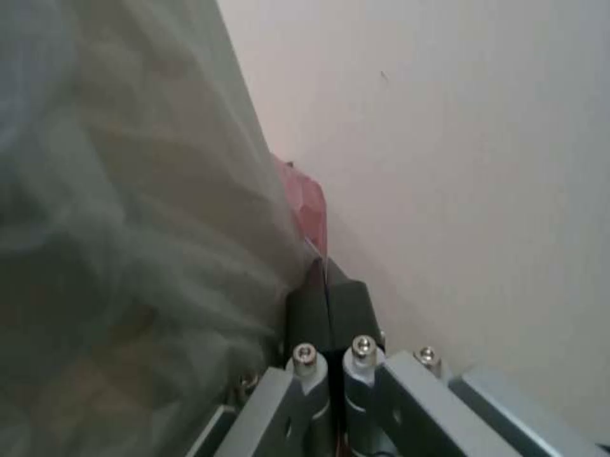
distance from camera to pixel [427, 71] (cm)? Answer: 50.1
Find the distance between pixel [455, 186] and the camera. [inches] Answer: 20.4
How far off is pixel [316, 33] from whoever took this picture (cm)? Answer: 55.1
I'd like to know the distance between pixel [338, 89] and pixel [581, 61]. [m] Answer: 0.350
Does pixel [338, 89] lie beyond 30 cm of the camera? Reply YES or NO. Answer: YES
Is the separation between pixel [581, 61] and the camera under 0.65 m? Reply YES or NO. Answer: YES
